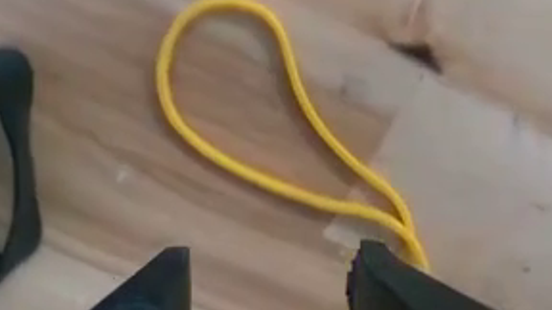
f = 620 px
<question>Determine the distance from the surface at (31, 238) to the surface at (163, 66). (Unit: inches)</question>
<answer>Approx. 2.0 inches</answer>
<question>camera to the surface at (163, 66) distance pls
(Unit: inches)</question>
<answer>Approx. 5.2 inches</answer>
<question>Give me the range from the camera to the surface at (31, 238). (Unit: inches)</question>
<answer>Approx. 5.4 inches</answer>
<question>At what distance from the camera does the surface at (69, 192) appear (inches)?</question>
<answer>Approx. 5.6 inches</answer>
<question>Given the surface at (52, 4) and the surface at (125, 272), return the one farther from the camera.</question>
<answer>The surface at (125, 272)</answer>
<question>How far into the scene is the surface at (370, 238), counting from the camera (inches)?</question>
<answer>Approx. 5.9 inches</answer>
